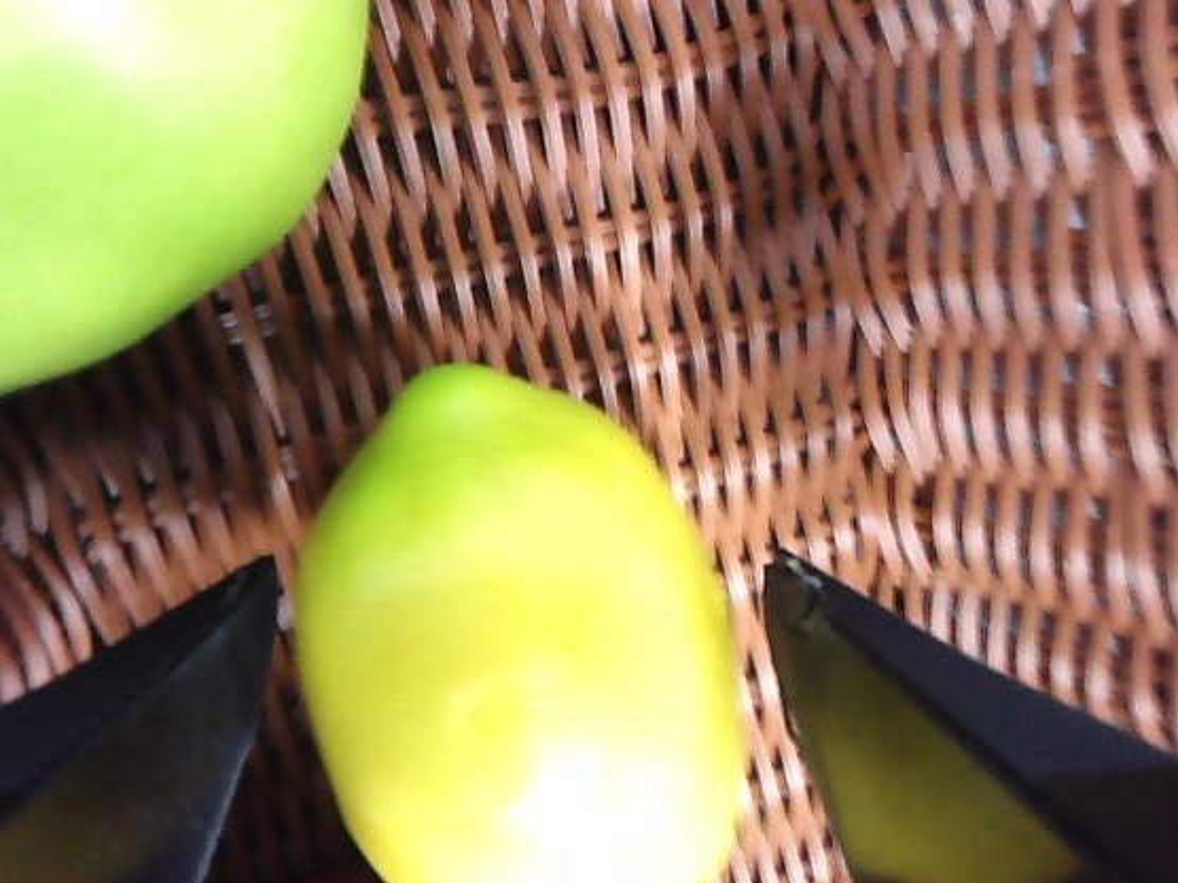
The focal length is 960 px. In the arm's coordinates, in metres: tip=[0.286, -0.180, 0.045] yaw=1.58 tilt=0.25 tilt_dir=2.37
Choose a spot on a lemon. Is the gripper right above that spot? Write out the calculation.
Lemon: at (522, 665)
Where the gripper would land: (523, 585)
Error right in the picture ≈ -0.005 m
Error up in the picture ≈ 0.000 m
Picture right, in the arm's axes = (cos(yaw), sin(yaw)) = (cos(1.58), sin(1.58)) = (-0.009, 1.000)
Picture up, in the arm's axes = (-sin(yaw), cos(yaw)) = (-1.000, -0.009)
Move = error right × picture right + error up × picture up = -0.005 × (-0.009, 1.000) + 0.000 × (-1.000, -0.009) = (0.000, -0.005) m
Goal = tip + move = (0.286, -0.180) + (0.000, -0.005) = (0.286, -0.185) m
Distance to move = √(0.000² + (-0.005)²) = 0.005 m
Lined up (within 0.02 m)? 0.005 < 0.02, so yes
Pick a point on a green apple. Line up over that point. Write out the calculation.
Green apple: at (66, 117)
Where the gripper would land: (523, 585)
Error right in the picture ≈ -0.043 m
Error up in the picture ≈ 0.058 m
Picture right, in the arm's axes = (cos(yaw), sin(yaw)) = (cos(1.58), sin(1.58)) = (-0.009, 1.000)
Picture up, in the arm's axes = (-sin(yaw), cos(yaw)) = (-1.000, -0.009)
Move = error right × picture right + error up × picture up = -0.043 × (-0.009, 1.000) + 0.058 × (-1.000, -0.009) = (-0.058, -0.044) m
Goal = tip + move = (0.286, -0.180) + (-0.058, -0.044) = (0.228, -0.224) m
Distance to move = √((-0.058)² + (-0.044)²) = 0.073 m
Lined up before the move (within 0.02 m)? 0.073 ≥ 0.02, so no
